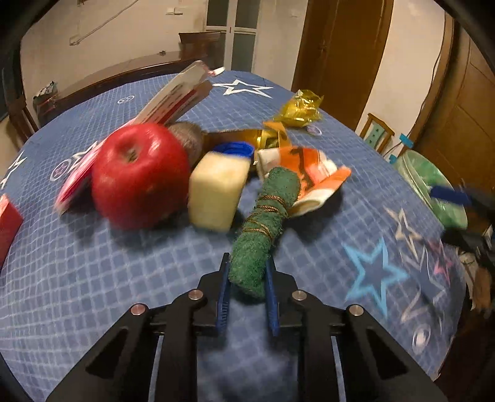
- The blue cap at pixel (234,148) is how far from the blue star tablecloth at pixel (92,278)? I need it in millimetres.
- Approx. 168 millimetres.
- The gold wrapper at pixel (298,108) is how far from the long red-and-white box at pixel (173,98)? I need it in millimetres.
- Approx. 191 millimetres.
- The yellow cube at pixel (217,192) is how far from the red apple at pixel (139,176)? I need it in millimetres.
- Approx. 49 millimetres.
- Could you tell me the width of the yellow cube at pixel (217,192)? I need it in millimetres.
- Approx. 33 millimetres.
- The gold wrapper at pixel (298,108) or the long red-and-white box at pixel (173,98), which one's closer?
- The long red-and-white box.
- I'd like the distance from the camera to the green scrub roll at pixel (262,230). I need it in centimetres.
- Approx. 11.7 centimetres.
